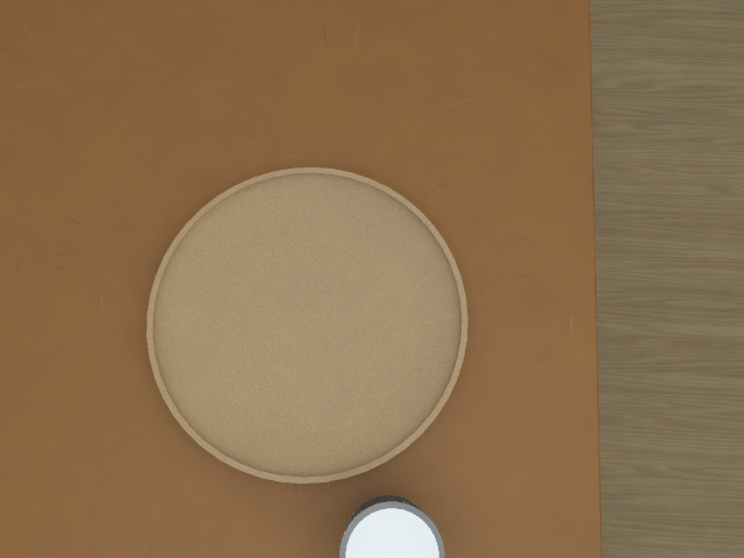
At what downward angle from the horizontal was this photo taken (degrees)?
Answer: 76
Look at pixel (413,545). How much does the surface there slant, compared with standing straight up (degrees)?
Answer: 90
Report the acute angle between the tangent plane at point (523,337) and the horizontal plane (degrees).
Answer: 0
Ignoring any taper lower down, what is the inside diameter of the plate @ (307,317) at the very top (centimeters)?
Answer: 25
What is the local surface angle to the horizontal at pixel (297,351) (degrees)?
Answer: 0
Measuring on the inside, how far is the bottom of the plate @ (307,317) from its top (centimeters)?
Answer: 2
